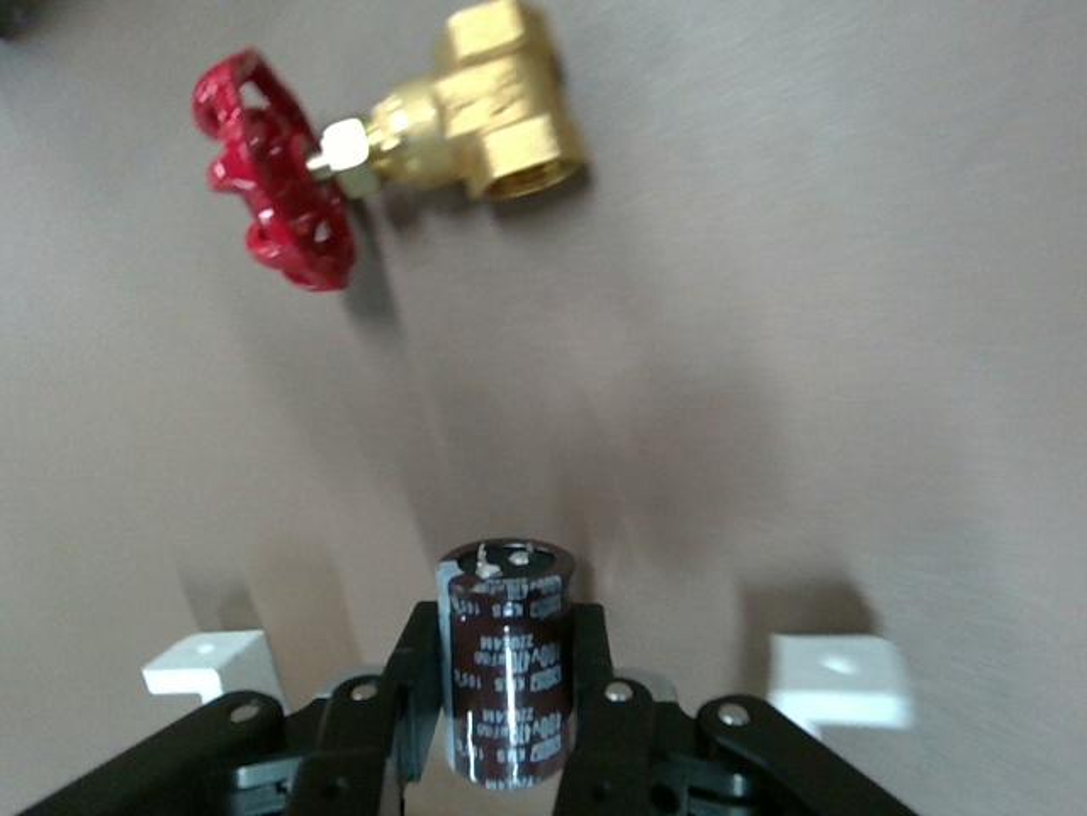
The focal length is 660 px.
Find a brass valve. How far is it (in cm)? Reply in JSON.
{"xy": [484, 123], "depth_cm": 13.4}
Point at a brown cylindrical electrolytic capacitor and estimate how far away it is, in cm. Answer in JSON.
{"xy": [503, 599], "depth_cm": 13.2}
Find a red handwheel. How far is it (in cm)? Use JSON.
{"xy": [299, 230], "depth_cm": 13.7}
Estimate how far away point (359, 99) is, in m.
0.165
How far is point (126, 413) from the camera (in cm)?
20.5
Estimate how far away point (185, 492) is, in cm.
20.4
